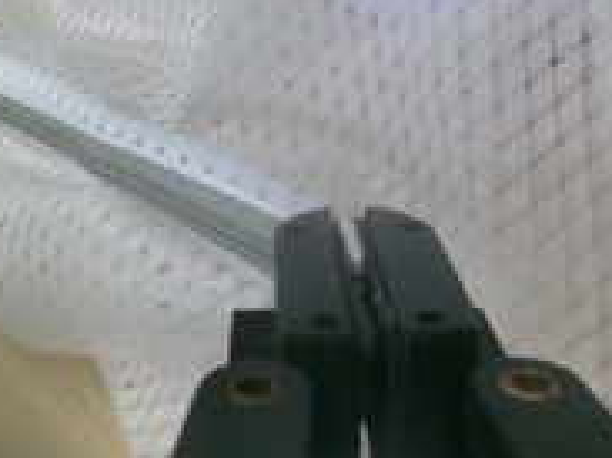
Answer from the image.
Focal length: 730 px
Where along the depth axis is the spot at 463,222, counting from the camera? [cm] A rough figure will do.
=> 16 cm from the camera.
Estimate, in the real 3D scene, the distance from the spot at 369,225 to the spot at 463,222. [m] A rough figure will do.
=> Approximately 0.06 m.
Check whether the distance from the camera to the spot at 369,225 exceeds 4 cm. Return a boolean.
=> True
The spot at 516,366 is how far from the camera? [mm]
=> That's 74 mm.
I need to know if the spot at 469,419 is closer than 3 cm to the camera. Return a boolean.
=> False
